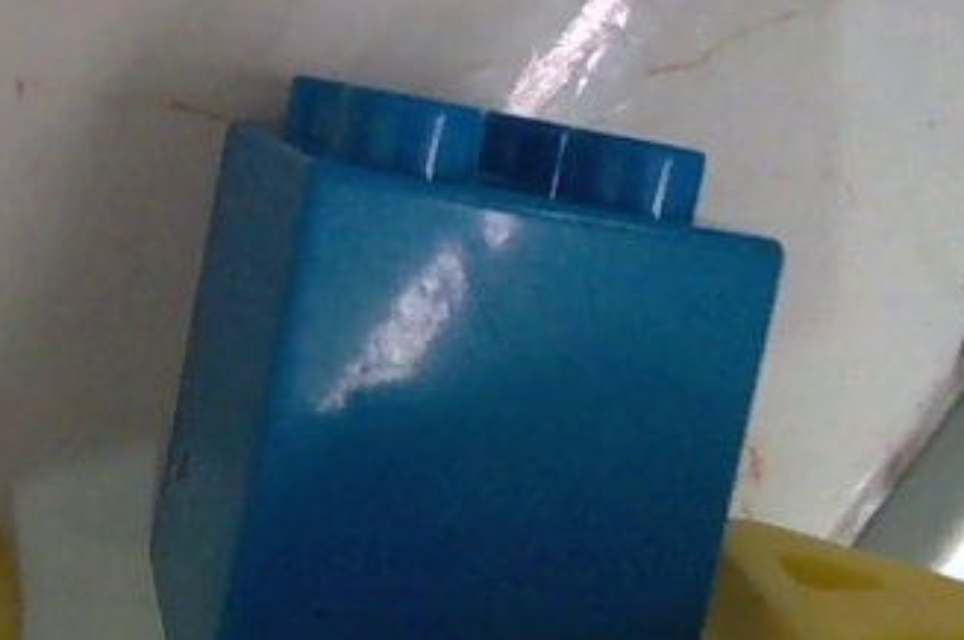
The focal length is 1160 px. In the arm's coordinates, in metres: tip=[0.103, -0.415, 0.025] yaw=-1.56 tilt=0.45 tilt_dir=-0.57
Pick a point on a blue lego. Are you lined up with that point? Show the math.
Blue lego: at (474, 359)
Going straight down, the gripper lands at: (341, 580)
Offset right in the image ≈ 0.002 m
Offset up in the image ≈ 0.024 m
Image right, in the arm's axes = (cos(yaw), sin(yaw)) = (cos(-1.56), sin(-1.56)) = (0.011, -1.000)
Image up, in the arm's axes = (-sin(yaw), cos(yaw)) = (1.000, 0.011)
Move = offset right × image right + offset up × image up = 0.002 × (0.011, -1.000) + 0.024 × (1.000, 0.011) = (0.024, -0.002) m
Target = tip + move = (0.103, -0.415) + (0.024, -0.002) = (0.127, -0.417) m
Length of the move = √(0.024² + (-0.002)²) = 0.024 m
Lined up (within 0.02 m)? 0.024 ≥ 0.02, so no
